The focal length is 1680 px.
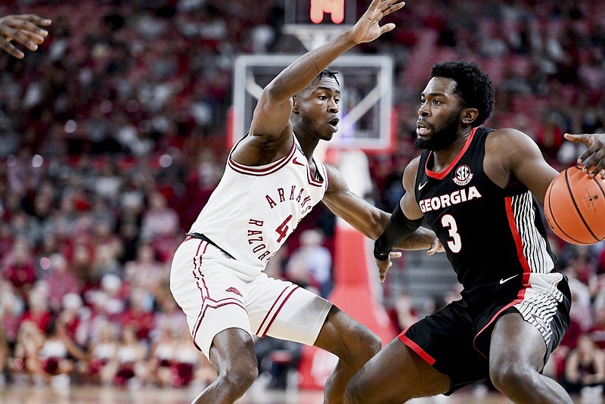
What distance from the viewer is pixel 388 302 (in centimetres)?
2837

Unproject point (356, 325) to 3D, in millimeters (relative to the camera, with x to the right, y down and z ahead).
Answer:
(353, 807, 10953)

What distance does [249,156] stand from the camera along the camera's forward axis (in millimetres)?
10367

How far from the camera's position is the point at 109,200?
32.2 m

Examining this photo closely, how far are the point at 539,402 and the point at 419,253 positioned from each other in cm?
2181

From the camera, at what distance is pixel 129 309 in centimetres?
2587

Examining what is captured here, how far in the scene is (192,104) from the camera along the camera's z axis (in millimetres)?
37750

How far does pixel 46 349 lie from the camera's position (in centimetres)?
2512

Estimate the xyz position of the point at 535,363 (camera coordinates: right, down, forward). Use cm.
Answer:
(121, 84, 873)

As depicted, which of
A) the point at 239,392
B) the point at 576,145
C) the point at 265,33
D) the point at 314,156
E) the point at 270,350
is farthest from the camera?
the point at 265,33

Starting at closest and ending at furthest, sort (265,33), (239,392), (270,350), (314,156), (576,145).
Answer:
(239,392), (314,156), (270,350), (576,145), (265,33)

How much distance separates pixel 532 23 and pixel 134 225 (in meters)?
12.7

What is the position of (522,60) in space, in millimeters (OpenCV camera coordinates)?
(4925, -3151, 37500)

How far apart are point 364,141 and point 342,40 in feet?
51.5

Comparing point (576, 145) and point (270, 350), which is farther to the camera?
point (576, 145)

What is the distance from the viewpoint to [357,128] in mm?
25344

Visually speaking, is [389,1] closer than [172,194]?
Yes

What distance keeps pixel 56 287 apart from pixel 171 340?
3.61 m

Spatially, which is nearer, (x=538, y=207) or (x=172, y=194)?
(x=538, y=207)

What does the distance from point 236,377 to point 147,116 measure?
94.8ft

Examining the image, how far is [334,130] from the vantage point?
11.1m

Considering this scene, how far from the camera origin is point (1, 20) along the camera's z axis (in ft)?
30.7

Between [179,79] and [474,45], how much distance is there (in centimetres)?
697
